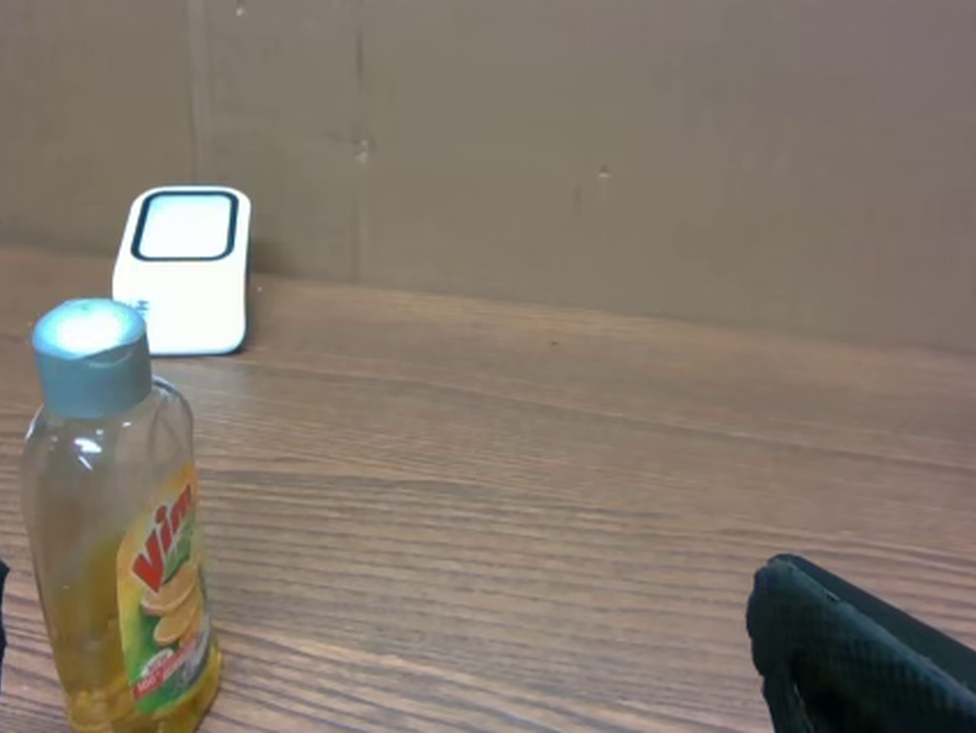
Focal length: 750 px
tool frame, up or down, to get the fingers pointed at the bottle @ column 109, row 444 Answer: down
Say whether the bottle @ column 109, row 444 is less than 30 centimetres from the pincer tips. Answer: yes
